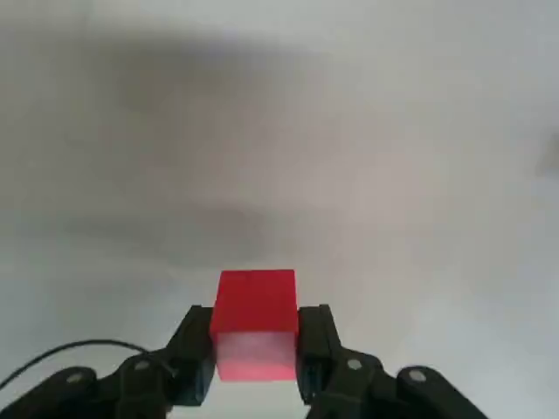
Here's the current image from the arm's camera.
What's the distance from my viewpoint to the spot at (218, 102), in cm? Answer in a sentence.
The estimated depth of the spot at (218, 102) from the camera is 18.3 cm.
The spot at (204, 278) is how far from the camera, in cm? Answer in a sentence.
The z-distance from the camera to the spot at (204, 278) is 24.4 cm.
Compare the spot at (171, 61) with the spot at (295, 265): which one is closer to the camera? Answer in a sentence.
Between the spot at (295, 265) and the spot at (171, 61), the nearer to the camera turns out to be the spot at (171, 61).
